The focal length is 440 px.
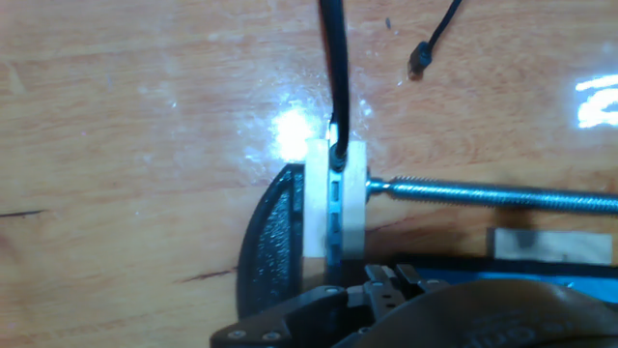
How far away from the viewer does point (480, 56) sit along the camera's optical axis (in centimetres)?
30.1

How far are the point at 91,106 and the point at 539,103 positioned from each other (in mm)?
306

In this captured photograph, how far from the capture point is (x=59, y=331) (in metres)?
0.293

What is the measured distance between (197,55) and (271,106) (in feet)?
0.202

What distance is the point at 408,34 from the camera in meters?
0.301

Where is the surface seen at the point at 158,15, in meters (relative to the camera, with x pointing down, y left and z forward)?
(-0.109, 0.107, 0.300)

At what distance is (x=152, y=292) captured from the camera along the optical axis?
0.966ft

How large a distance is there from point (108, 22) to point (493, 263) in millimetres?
294

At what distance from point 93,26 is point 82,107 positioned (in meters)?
0.056

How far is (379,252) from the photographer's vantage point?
29.7cm

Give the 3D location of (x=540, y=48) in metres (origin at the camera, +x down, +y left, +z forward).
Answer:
(-0.087, -0.155, 0.302)

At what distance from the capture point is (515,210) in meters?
0.296

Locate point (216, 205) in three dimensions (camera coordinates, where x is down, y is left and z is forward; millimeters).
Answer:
(20, 67, 297)

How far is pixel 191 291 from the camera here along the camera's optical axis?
0.967 ft

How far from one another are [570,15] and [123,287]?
0.357 meters

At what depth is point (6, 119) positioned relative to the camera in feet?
0.977

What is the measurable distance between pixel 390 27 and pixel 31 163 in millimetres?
261

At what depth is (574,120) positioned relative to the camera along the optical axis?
301 mm

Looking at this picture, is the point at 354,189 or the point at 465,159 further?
the point at 465,159

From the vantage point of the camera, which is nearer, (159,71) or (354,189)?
(354,189)
